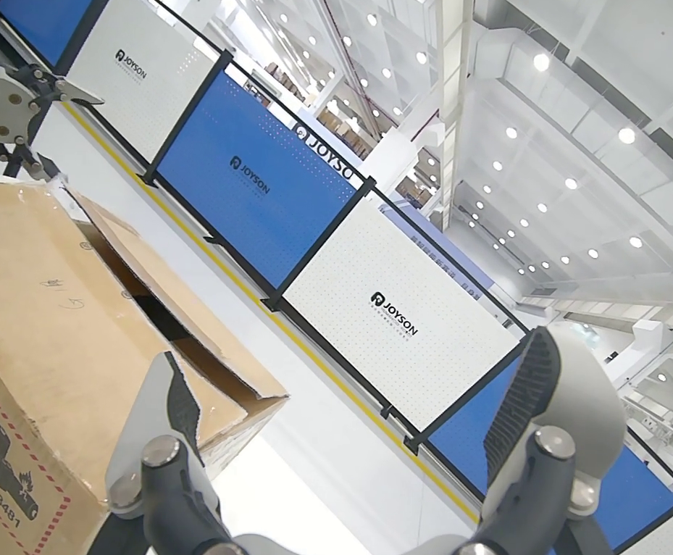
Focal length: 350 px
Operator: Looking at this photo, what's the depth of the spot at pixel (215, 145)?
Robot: 9.1 feet.
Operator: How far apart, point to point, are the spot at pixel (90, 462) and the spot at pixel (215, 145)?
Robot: 9.5 feet.
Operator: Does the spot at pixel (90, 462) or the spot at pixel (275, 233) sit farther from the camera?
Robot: The spot at pixel (275, 233).
